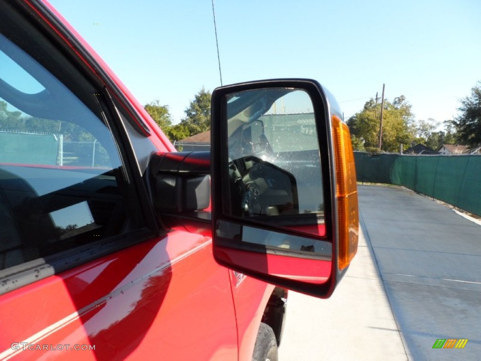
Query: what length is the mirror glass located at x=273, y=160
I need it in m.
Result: Approximately 0.294 m
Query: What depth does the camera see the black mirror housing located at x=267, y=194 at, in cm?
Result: Approximately 101.7 cm
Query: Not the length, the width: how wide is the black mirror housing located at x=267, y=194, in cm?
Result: Approximately 24.0 cm
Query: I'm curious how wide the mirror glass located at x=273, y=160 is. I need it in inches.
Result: Approximately 6.9 in
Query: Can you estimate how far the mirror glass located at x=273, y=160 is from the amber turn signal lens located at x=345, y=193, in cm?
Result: Approximately 22.5 cm
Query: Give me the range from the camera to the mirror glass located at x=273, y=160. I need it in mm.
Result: Approximately 1055 mm
